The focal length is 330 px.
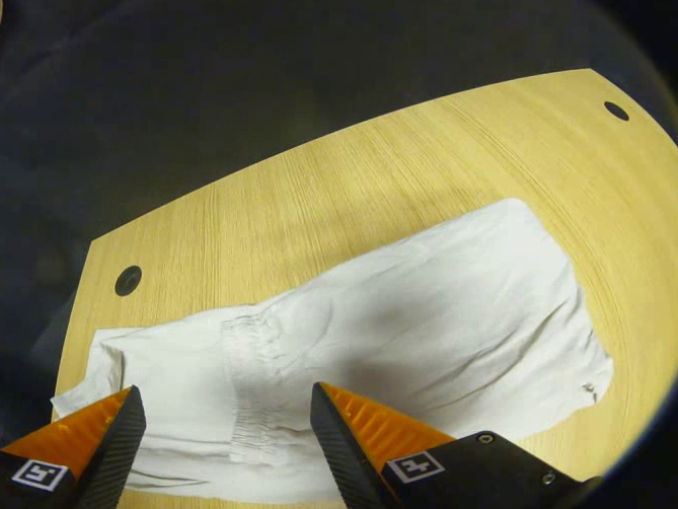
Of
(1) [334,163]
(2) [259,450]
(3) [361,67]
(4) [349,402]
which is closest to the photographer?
(4) [349,402]

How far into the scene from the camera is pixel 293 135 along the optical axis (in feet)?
1.452

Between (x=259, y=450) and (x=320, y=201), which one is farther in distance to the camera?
(x=320, y=201)

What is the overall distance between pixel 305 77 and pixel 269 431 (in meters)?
0.418

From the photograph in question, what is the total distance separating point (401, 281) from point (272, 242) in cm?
18.1

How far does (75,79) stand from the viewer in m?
0.220

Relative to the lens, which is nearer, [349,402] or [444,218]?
[349,402]

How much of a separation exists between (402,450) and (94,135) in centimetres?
46.0

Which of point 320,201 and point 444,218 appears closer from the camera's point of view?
point 444,218

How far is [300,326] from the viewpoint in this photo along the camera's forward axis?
0.255 m

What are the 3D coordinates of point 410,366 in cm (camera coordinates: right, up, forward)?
(5.8, -8.9, 22.2)

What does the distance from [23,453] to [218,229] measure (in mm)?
401

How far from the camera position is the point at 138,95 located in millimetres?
282

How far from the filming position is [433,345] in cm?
22.7

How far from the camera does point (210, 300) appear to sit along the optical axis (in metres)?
0.354

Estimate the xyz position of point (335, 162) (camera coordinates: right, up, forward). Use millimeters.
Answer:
(2, 139, 431)

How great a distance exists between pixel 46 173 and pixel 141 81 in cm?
22.6

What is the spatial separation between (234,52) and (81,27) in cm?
17.2

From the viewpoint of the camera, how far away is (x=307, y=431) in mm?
207

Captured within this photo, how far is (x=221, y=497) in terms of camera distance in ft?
0.645

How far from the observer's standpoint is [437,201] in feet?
1.137

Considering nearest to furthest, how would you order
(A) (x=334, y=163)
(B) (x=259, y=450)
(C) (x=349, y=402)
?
(C) (x=349, y=402), (B) (x=259, y=450), (A) (x=334, y=163)

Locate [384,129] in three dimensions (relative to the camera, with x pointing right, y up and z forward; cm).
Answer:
(7.9, 19.9, 44.2)
